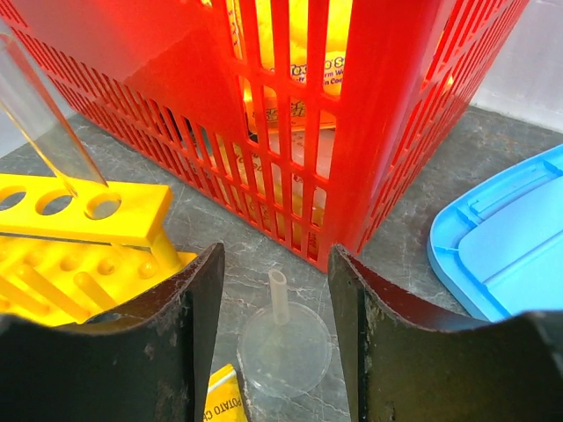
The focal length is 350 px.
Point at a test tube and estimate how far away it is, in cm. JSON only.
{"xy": [26, 101], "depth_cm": 13.8}
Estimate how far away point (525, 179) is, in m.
0.308
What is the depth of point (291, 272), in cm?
27.1
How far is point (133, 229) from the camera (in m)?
0.189
